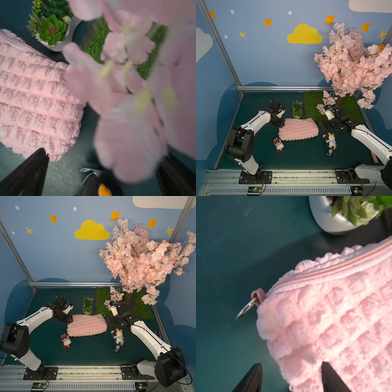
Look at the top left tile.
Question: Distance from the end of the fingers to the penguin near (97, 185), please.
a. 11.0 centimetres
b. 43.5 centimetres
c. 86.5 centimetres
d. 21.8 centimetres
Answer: a

